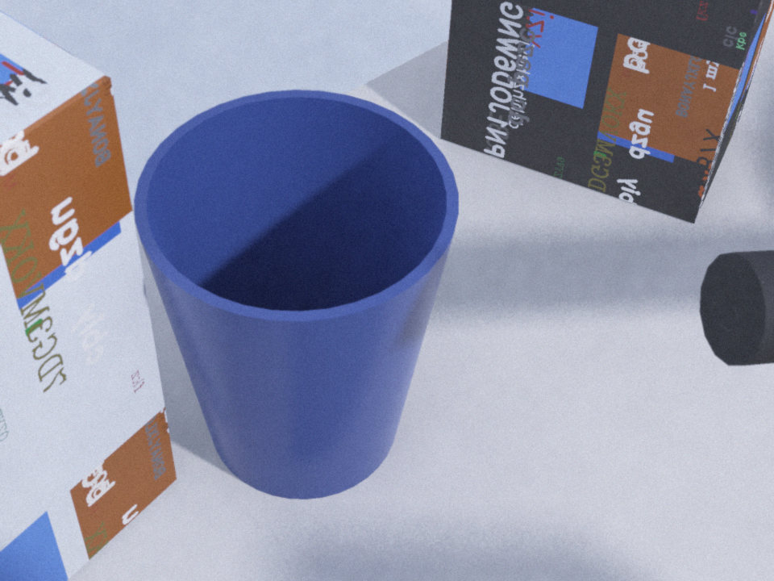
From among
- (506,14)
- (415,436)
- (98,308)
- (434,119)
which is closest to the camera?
(98,308)

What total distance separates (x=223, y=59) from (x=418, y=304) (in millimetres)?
1475

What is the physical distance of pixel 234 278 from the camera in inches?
14.96

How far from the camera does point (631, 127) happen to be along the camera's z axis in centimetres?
43.5

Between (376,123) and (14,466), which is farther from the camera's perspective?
(376,123)

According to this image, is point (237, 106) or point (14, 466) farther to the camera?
point (237, 106)

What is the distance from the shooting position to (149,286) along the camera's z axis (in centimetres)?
42.8

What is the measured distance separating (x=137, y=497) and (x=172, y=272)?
87 mm

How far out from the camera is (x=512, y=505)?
14.90 inches

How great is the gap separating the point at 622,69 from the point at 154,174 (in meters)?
0.167

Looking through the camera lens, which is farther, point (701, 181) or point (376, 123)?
point (701, 181)

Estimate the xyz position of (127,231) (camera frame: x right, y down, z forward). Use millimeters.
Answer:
(-59, -13, 299)

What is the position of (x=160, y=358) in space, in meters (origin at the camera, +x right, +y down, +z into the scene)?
(-0.070, 0.021, 0.409)

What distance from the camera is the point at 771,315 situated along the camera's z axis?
242 mm

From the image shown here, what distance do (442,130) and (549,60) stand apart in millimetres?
57

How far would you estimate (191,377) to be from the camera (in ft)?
1.158

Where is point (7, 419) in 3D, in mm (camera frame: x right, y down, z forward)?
(-85, 29, 298)

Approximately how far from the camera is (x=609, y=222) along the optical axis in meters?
0.453

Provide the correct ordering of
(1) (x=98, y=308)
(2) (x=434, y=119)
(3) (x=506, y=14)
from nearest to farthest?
(1) (x=98, y=308) < (3) (x=506, y=14) < (2) (x=434, y=119)

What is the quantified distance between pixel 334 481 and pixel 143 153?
1.302 m

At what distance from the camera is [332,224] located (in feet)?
1.233

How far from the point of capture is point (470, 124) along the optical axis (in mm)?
466

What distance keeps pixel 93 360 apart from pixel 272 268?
0.274 ft
